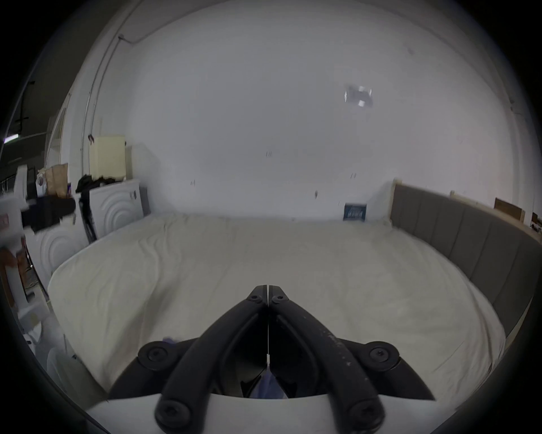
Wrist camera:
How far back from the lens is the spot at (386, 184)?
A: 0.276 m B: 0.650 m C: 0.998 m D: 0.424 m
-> C
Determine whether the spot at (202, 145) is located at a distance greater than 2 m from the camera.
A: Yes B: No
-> B
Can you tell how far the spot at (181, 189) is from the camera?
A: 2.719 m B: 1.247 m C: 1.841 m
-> B
